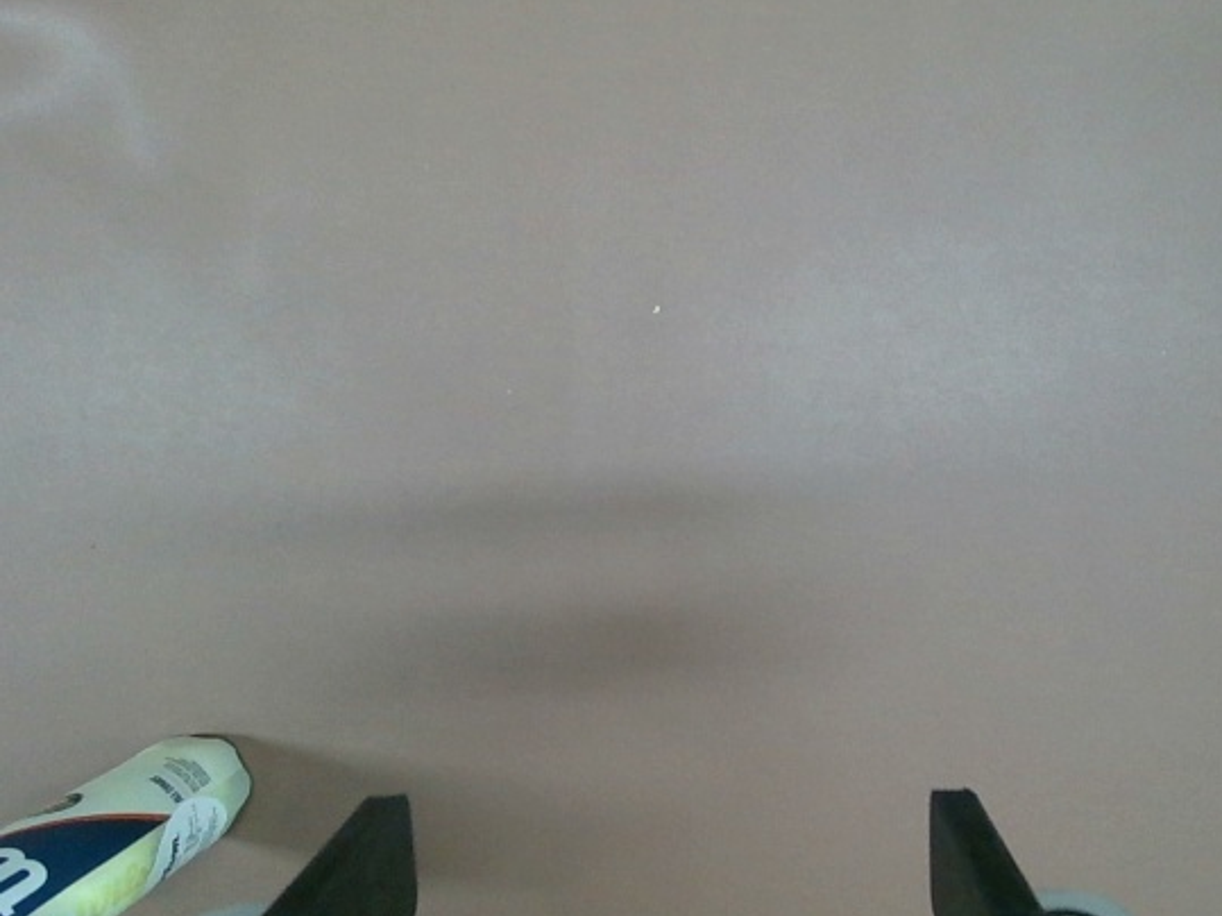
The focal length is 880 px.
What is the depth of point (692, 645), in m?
0.56
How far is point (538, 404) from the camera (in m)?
0.56
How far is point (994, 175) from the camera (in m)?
0.53
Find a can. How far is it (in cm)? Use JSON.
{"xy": [103, 849], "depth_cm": 45.0}
